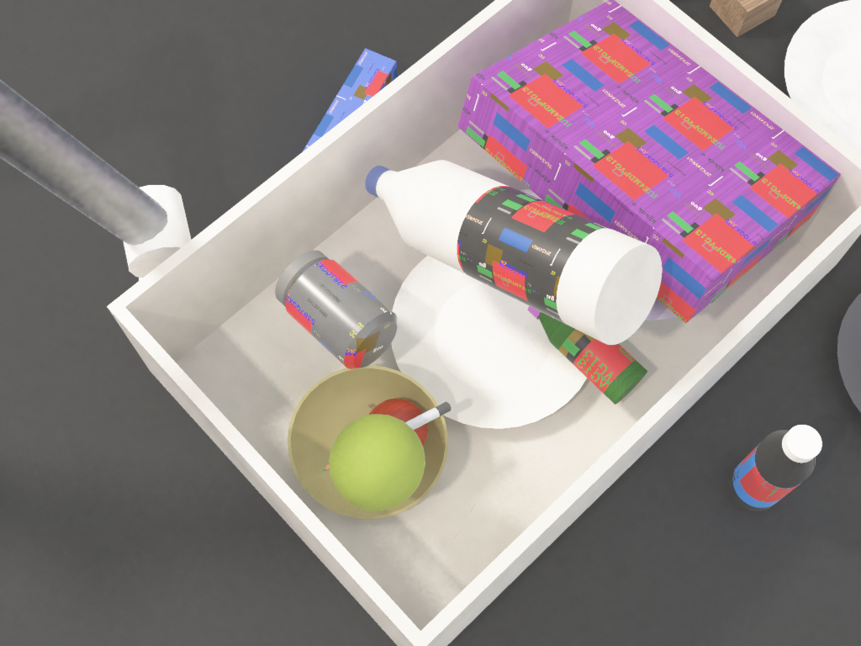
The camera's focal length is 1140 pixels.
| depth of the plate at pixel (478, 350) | 45.4 in |
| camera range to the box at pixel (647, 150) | 41.0 in |
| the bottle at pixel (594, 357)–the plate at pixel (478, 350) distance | 5.0 in |
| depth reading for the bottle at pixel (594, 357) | 42.9 in |
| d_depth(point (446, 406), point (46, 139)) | 7.3 in |
